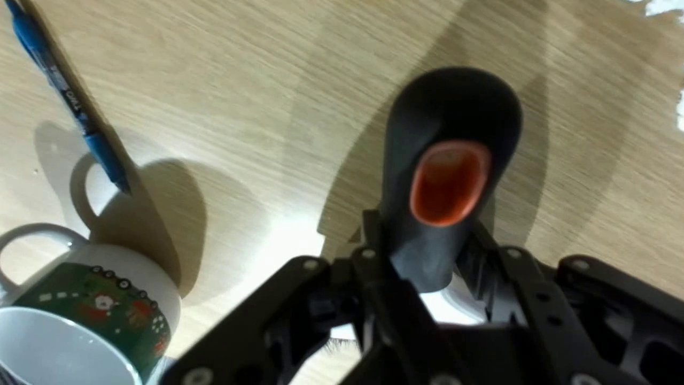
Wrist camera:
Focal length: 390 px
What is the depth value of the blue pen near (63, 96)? 25.7 centimeters.
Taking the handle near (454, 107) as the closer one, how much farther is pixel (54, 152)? 19.6 centimeters.
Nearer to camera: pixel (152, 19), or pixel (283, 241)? Pixel (152, 19).
